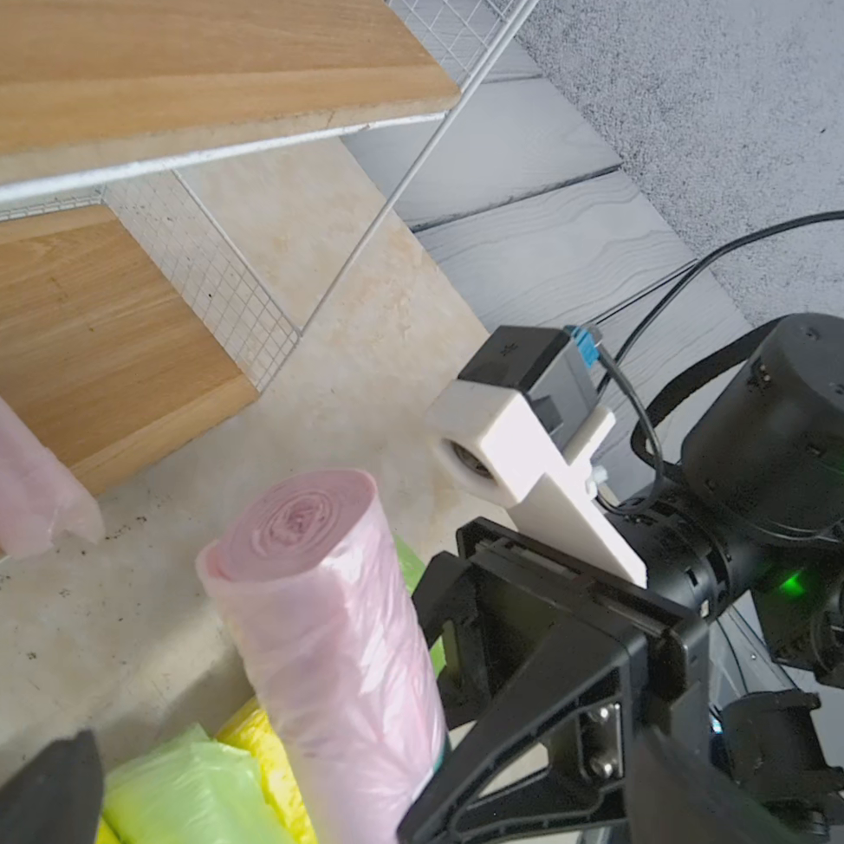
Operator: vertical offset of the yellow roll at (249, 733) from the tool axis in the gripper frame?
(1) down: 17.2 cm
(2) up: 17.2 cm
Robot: (1) down: 17.2 cm
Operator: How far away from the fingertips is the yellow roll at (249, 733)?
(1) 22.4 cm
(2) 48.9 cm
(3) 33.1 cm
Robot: (1) 22.4 cm
